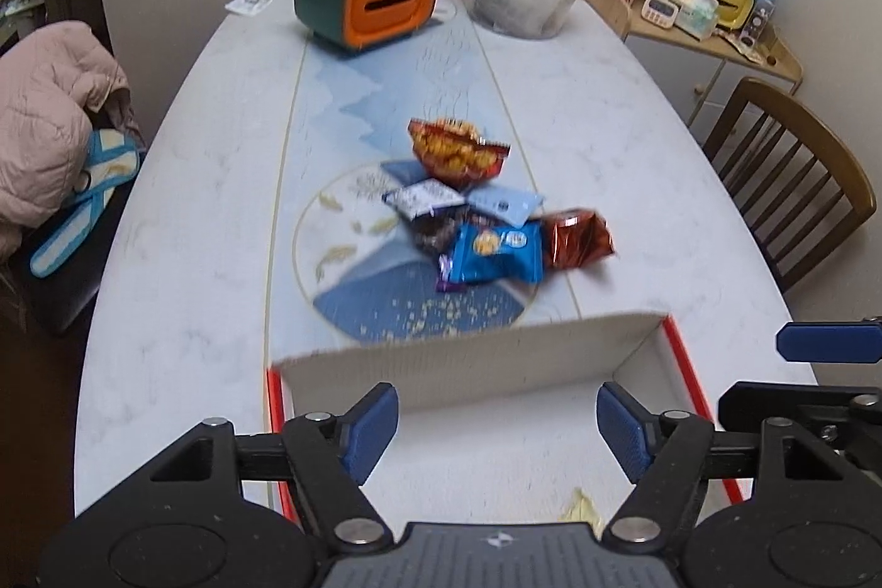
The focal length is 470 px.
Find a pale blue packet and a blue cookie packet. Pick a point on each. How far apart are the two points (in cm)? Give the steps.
Pale blue packet: pixel (511, 205), depth ≈ 47.7 cm
Blue cookie packet: pixel (487, 253), depth ≈ 43.3 cm
Offset in the image plane ≈ 5.7 cm
Depth offset = 47.7 − 43.3 = 4.4 cm
Distance = √(offset in the image plane² + depth offset²) = √(5.7² + 4.4²) = 7.2 cm
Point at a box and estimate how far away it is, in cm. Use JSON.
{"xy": [497, 438], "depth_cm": 36.8}
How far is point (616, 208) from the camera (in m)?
0.560
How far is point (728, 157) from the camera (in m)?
1.122
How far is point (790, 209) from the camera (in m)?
1.029
